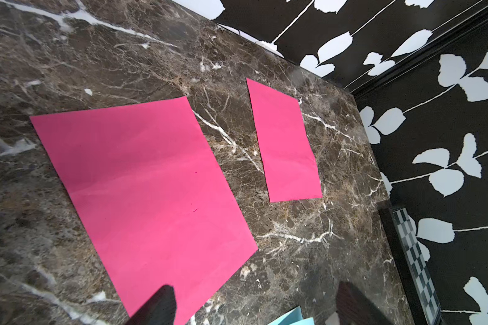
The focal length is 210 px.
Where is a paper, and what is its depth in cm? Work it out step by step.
Location: (136, 166)
Opposite edges: (108, 108), (205, 301)
Size in pixels = √((205 − 108)² + (301 − 108)²) = 216 px
True size ≈ 20.8 cm
Depth = focal length × true size ÷ size in pixels = 210 × 20.8 ÷ 216 = 20.2 cm
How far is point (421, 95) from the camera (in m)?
0.67
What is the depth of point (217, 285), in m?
0.23
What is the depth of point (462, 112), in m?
0.61
